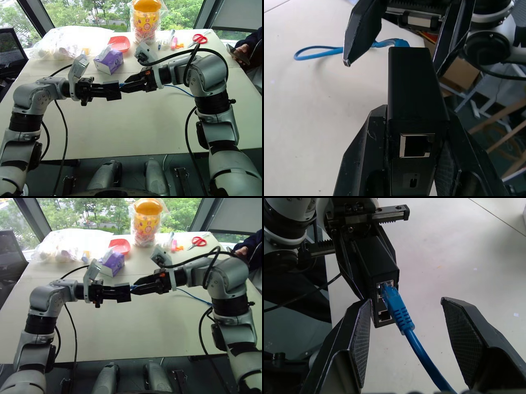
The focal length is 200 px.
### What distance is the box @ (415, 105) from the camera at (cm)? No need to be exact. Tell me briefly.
The range from the camera to the box @ (415, 105) is 7 centimeters.

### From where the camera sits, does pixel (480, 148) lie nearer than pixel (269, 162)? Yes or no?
Yes.

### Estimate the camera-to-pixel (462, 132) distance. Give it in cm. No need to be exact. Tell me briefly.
From where the picture was taken, pixel (462, 132) is about 7 centimeters away.

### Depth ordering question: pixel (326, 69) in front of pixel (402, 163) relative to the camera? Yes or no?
No.

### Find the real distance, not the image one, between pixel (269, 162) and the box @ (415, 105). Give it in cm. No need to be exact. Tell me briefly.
The box @ (415, 105) lies at a distance from pixel (269, 162) of about 20 centimeters.

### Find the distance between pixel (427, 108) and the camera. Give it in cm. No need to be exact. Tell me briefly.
In this image, the depth of pixel (427, 108) is roughly 7 centimeters.

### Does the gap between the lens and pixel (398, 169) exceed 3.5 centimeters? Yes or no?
Yes.

